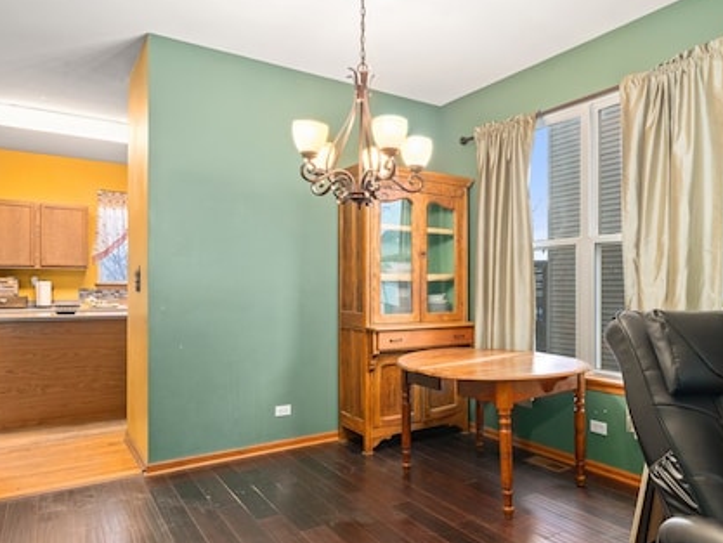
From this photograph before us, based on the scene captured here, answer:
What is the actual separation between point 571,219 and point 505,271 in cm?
59

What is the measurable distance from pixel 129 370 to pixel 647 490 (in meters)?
3.59

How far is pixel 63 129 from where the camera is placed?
16.7 feet

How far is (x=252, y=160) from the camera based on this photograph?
12.2 feet

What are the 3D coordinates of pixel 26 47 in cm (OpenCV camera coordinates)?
(-220, -148, 362)

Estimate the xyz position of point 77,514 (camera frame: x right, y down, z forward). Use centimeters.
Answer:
(-145, 126, 278)

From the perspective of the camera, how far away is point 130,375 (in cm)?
398

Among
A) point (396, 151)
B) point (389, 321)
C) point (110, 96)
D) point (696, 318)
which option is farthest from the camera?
point (110, 96)

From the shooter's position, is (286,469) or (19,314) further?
(19,314)

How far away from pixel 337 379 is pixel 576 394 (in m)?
1.78

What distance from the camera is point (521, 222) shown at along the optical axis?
358 cm

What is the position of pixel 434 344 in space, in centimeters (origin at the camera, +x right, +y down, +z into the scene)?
(56, 55, 382)

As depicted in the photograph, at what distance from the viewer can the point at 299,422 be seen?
380 cm

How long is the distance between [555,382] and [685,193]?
1.22 m

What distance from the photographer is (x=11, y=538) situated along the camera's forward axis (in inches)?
100.0

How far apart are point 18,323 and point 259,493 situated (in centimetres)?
283

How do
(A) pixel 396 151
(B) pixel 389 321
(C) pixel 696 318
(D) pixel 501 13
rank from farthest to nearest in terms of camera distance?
(B) pixel 389 321 → (D) pixel 501 13 → (A) pixel 396 151 → (C) pixel 696 318

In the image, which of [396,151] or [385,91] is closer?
[396,151]

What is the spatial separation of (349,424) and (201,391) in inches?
42.1

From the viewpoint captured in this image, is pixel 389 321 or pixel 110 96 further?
pixel 110 96

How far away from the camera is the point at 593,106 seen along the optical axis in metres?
3.22

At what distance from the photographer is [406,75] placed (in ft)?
12.8

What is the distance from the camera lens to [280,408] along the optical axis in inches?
147
